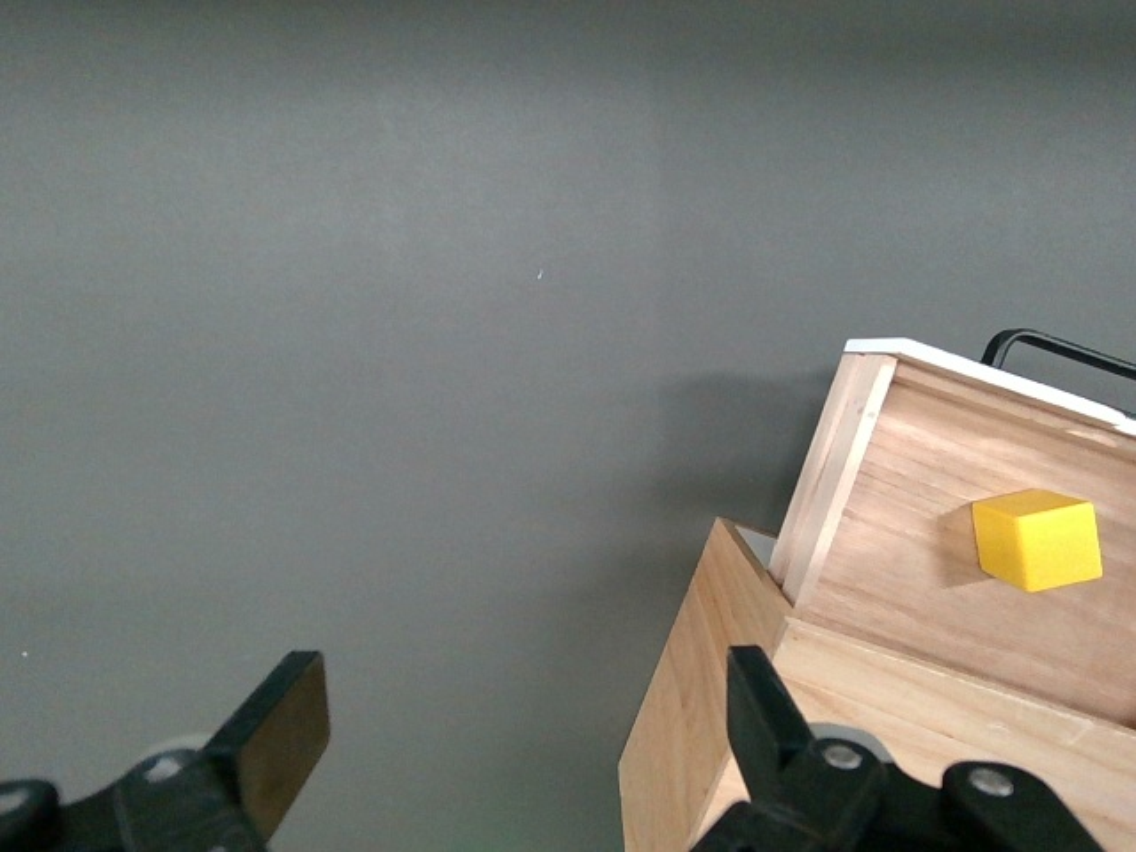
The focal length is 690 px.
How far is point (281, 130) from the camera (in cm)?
54.3
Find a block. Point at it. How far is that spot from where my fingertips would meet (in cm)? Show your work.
Where the fingertips would meet: at (530, 693), depth ≈ 16.4 cm
Block: at (1033, 538), depth ≈ 42.5 cm
Ahead = object depth - fingertip depth = 42.5 - 16.4 = 26.1 cm
Right of the fingertips ≈ 29.7 cm
Down from the fingertips ≈ 0.3 cm
Total distance = √(ahead² + right² + down²) = √(26.1² + 29.7² + 0.3²) = 39.5 cm
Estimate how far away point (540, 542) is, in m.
0.605
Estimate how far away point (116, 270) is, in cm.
56.6
